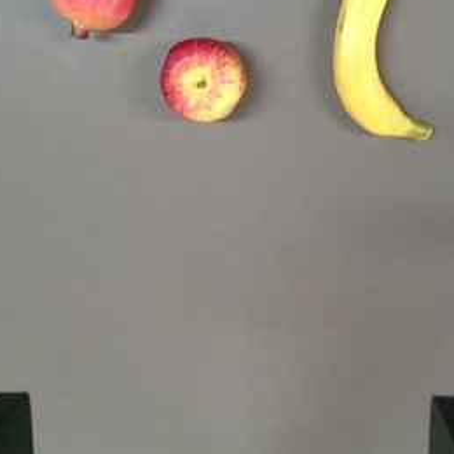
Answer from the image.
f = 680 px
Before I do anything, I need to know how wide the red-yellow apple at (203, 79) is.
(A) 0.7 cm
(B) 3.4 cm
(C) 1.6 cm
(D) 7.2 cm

D

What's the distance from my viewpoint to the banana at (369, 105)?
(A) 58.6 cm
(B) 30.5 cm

A

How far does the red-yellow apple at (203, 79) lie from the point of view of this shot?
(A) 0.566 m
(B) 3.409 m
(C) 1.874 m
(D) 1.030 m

A

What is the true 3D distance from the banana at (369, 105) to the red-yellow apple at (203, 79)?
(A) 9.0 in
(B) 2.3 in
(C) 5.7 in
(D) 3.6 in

C

